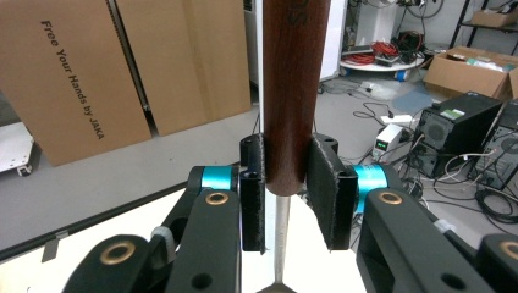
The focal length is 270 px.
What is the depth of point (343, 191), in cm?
7.5
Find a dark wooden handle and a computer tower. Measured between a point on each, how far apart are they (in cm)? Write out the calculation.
Dark wooden handle: at (293, 17), depth ≈ 7.3 cm
Computer tower: at (456, 122), depth ≈ 122.0 cm
Difference across the image ≈ 90.8 cm
Depth difference = 122.0 − 7.3 = 114.7 cm
Distance = √(difference across the image² + depth difference²) = √(90.8² + 114.7²) = 146.3 cm
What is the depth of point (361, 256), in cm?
7.5
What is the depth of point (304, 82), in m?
0.08
